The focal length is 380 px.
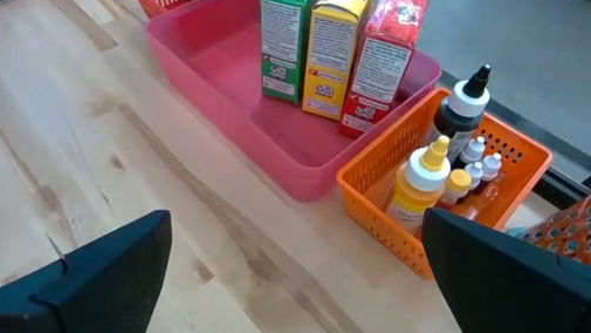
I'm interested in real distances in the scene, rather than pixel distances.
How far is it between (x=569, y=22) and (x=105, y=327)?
102.70 inches

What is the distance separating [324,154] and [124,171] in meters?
0.196

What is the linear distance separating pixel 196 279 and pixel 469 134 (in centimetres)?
25.2

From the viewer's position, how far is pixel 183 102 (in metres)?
0.415

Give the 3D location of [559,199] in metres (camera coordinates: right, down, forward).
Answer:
(0.237, 0.030, 0.356)

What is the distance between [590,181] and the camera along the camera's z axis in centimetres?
37.0

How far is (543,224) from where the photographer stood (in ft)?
0.992

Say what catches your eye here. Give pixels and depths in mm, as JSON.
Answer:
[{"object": "orange bin", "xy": [385, 229], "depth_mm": 300}]

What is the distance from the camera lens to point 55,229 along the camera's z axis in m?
0.318

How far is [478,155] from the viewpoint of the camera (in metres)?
0.338

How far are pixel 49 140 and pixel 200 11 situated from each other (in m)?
0.215

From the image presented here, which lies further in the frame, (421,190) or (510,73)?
(510,73)

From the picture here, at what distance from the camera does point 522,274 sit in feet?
0.244

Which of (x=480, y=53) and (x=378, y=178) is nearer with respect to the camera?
(x=378, y=178)

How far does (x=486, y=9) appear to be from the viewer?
2112 millimetres

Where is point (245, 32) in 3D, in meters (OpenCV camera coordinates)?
(-0.066, -0.174, 0.490)

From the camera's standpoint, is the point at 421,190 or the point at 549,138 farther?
the point at 549,138

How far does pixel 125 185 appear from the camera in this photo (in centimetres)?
34.9
